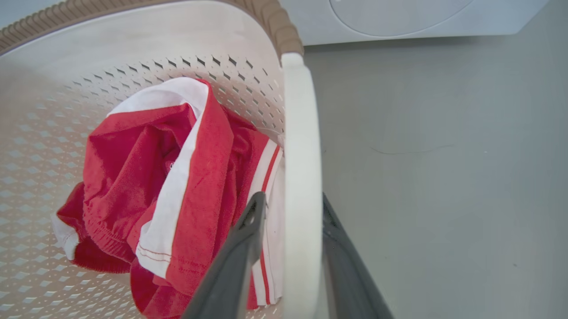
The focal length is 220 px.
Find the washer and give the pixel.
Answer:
(399, 17)

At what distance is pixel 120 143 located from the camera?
167 mm
